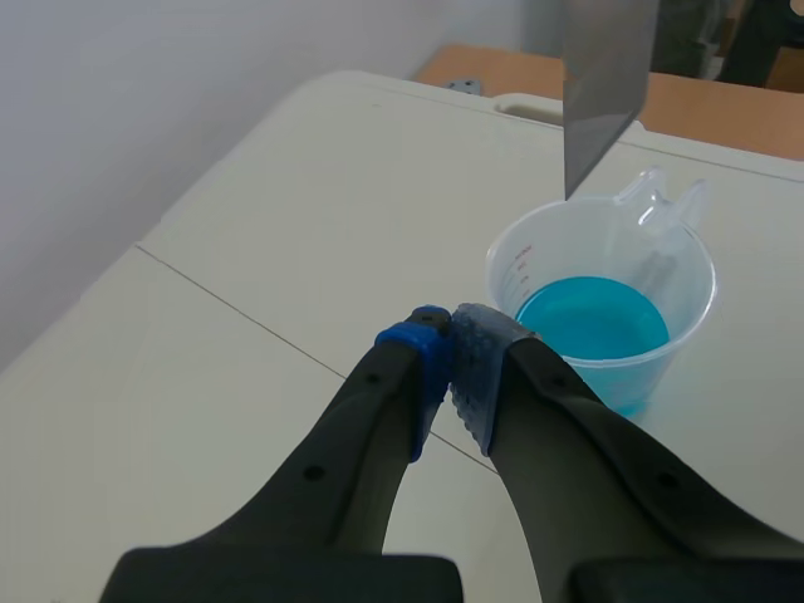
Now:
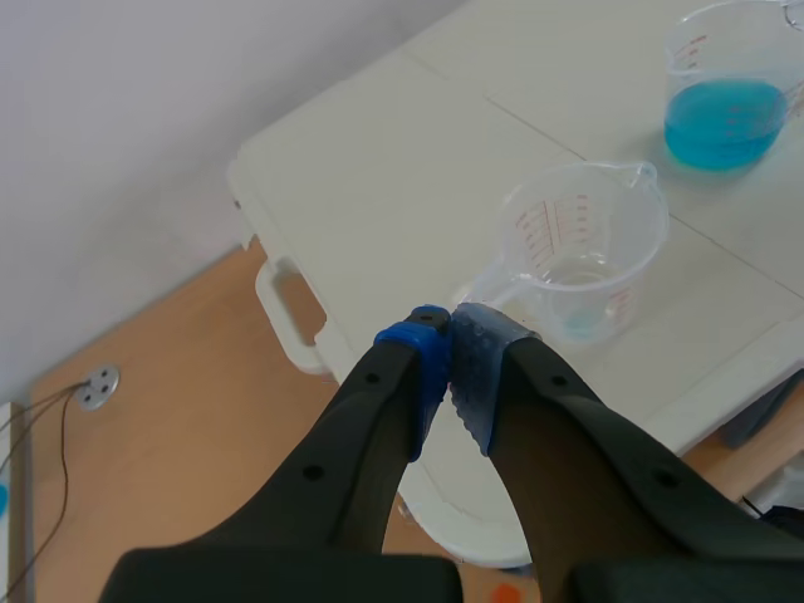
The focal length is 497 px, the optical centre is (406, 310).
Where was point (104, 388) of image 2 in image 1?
out of view
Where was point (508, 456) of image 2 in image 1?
on the gripper
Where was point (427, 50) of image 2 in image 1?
[173, 256]
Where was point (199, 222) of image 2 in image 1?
out of view
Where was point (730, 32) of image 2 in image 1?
[559, 236]
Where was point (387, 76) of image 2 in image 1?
[124, 306]
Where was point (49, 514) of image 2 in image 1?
out of view
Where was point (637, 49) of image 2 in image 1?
[440, 220]
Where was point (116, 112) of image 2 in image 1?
out of view
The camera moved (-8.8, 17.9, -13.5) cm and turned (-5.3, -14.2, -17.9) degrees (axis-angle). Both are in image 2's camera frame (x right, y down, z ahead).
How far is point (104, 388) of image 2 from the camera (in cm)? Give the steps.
In image 1: out of view, so can't triangulate
Estimated depth ≈ 73.9 cm
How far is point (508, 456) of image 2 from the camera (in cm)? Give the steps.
In image 1: it moves with the camera, so can't triangulate
Estimated depth ≈ 10.0 cm
